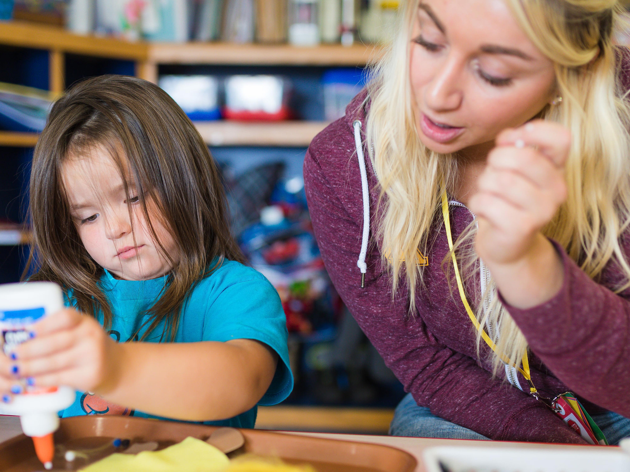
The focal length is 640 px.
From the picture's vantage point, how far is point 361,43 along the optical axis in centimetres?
251

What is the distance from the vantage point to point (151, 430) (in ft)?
2.12

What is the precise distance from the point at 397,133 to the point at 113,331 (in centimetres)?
52

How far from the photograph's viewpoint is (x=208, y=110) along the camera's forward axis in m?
2.44

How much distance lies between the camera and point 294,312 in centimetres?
247

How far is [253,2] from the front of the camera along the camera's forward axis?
2.45 meters

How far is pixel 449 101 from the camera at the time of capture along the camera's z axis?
0.74 meters

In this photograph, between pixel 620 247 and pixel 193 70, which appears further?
pixel 193 70

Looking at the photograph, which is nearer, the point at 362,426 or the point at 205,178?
the point at 205,178

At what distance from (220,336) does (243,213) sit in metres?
1.72

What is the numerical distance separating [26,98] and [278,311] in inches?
63.2

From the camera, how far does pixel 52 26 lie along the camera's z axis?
2.27 meters

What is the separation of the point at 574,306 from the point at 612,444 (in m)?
0.50

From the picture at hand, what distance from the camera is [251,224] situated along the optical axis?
251cm

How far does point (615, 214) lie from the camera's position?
0.81 m

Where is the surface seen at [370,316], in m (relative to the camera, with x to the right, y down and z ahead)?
(0.09, 0.13, 1.07)

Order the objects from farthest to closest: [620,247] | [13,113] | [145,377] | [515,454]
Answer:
[13,113] → [620,247] → [145,377] → [515,454]

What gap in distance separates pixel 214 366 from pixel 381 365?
1.87 metres

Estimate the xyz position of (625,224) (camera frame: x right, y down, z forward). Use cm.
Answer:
(38, -1, 79)

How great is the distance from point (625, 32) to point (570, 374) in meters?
0.52

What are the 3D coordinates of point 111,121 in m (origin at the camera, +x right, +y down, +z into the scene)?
(-0.30, -0.17, 0.94)

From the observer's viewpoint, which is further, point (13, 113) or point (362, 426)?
point (362, 426)

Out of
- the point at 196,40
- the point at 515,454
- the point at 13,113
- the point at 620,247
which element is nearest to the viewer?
the point at 515,454
